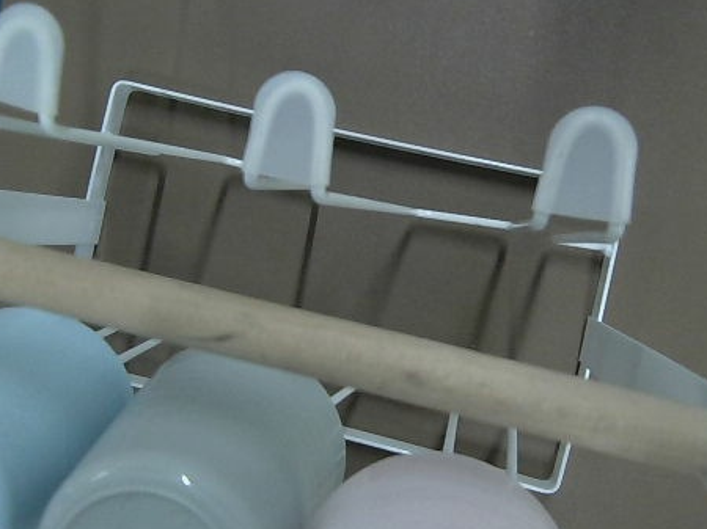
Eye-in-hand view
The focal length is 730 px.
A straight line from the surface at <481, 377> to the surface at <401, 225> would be 7 inches long.
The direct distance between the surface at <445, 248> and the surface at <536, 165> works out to 2 inches.
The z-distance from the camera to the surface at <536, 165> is 12 inches.
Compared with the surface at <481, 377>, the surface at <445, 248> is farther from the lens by 7 inches.
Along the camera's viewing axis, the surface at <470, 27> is 12 inches out.
